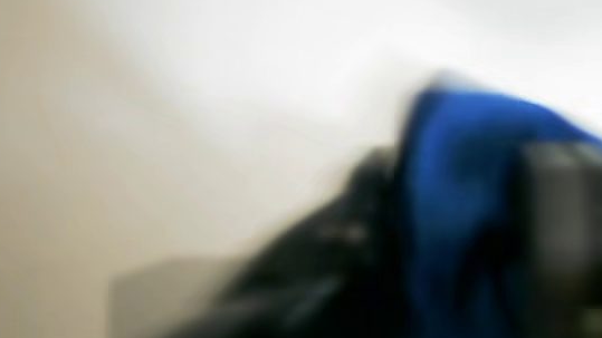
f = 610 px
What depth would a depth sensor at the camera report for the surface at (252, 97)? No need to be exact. approx. 125 millimeters
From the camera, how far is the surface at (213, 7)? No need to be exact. approx. 131 millimeters
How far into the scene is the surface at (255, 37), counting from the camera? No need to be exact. approx. 127 millimeters
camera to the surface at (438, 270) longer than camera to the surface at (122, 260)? no
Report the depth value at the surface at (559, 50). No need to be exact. approx. 106 millimeters
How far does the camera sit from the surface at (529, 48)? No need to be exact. approx. 108 millimeters
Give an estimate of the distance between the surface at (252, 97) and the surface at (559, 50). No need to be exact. approx. 59 millimeters
